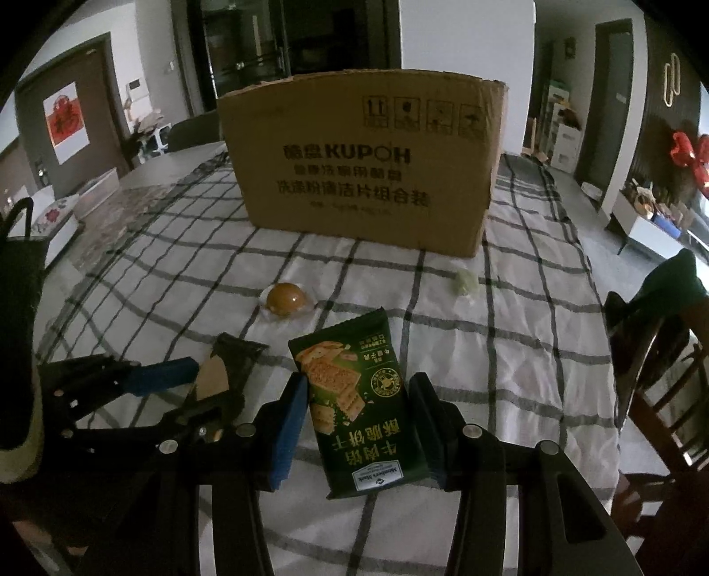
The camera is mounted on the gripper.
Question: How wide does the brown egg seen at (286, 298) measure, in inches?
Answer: 1.1

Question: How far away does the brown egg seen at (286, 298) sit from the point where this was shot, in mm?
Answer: 197

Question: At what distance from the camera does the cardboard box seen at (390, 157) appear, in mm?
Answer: 176

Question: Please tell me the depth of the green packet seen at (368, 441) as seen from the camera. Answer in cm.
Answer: 10.5

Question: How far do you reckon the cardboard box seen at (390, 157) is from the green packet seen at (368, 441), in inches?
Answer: 7.1

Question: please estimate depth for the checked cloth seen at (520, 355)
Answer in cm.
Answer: 16.2

